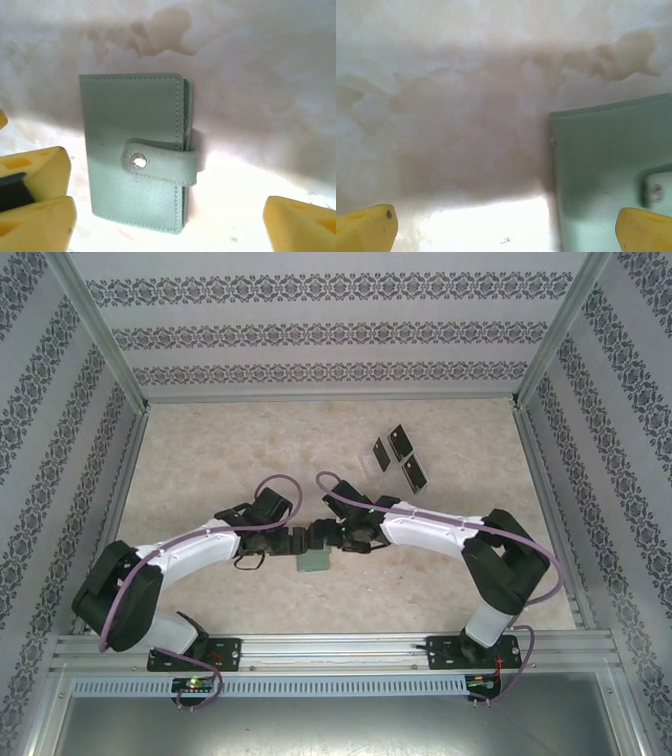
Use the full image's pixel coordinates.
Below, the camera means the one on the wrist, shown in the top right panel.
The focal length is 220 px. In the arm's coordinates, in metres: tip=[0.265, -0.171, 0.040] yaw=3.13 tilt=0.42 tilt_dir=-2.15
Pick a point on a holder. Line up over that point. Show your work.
Holder: pixel (610, 169)
Spot straight below the gripper: (494, 193)
Error right in the image ≈ 0.058 m
Error up in the image ≈ 0.015 m
Image right, in the arm's axes = (cos(yaw), sin(yaw)) = (cos(3.13), sin(3.13)) = (-1.000, 0.012)
Image up, in the arm's axes = (-sin(yaw), cos(yaw)) = (-0.012, -1.000)
Move = error right × image right + error up × image up = 0.058 × (-1.000, 0.012) + 0.015 × (-0.012, -1.000) = (-0.058, -0.014) m
Target = tip + move = (0.265, -0.171) + (-0.058, -0.014) = (0.207, -0.185) m
Distance to move = √((-0.058)² + (-0.014)²) = 0.060 m
Lined up to begin with (within 0.02 m)? 0.060 ≥ 0.02, so no
